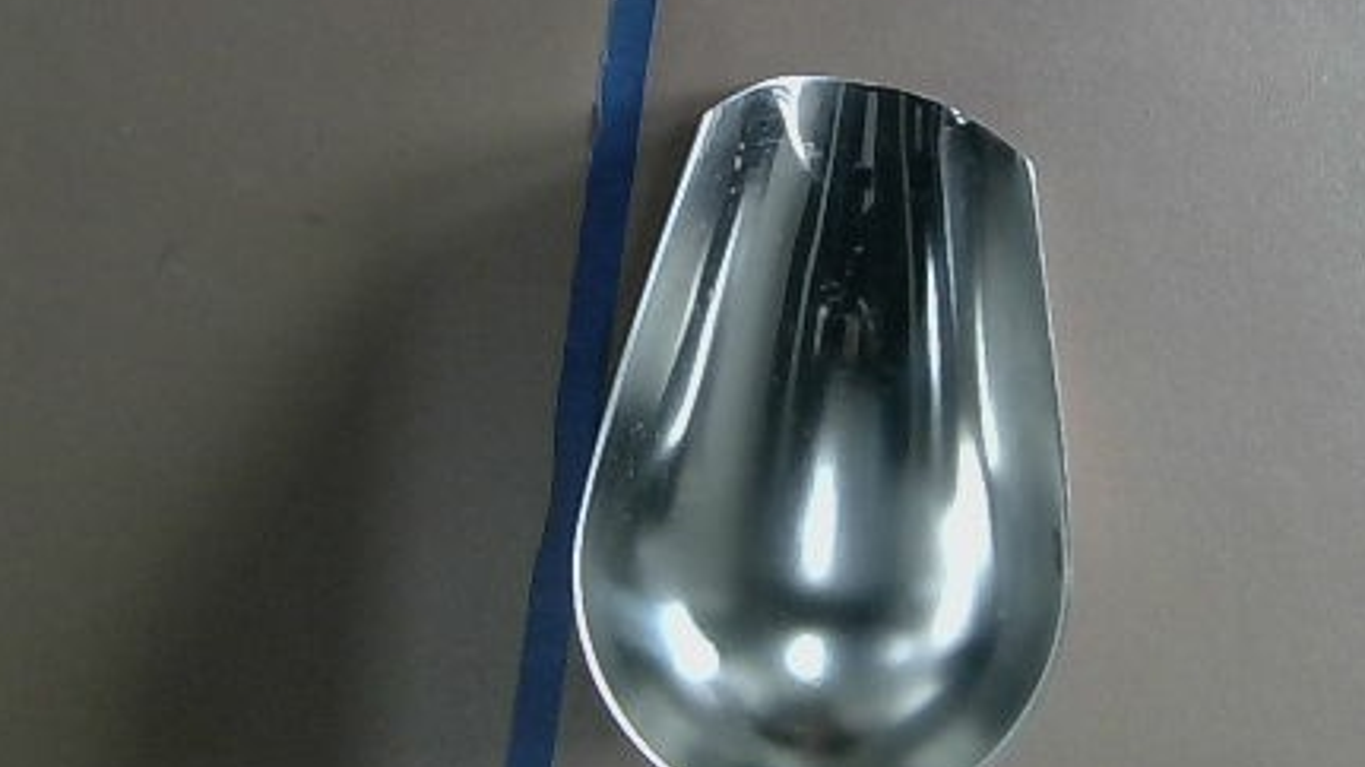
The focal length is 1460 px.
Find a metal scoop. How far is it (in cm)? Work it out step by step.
Position in the image: (828, 499)
Endpoints: (581, 507), (1065, 507)
Span in pixels = 1065 - 581 = 484 px
Physical span ≈ 10.0 cm
Distance from the camera = focal length * physical span / span in pixels = 1460 * 10.0 / 484 = 30.2 cm
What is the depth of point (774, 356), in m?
0.301
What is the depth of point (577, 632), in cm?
32.2
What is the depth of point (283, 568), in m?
0.318
